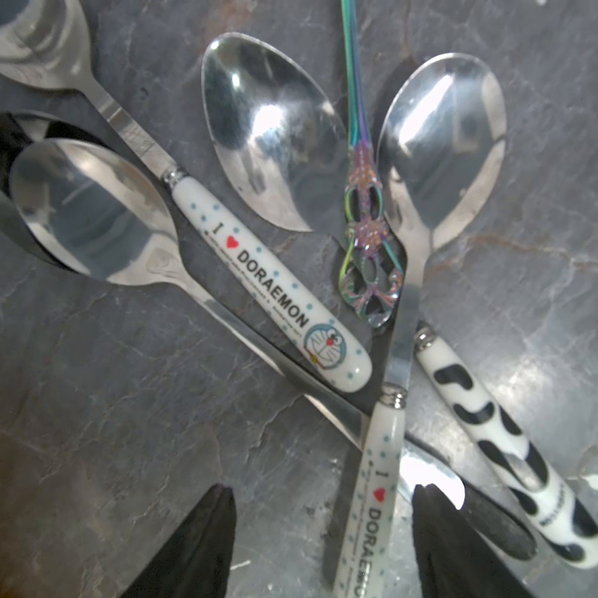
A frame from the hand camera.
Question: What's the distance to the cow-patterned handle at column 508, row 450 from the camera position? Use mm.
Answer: About 105 mm.

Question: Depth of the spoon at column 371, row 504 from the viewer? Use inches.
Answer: The spoon at column 371, row 504 sits about 4.2 in away.

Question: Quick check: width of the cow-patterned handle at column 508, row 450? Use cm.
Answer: That'd be about 1.4 cm.

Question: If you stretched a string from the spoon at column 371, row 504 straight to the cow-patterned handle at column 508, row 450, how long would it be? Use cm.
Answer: About 4.5 cm, straight-line.

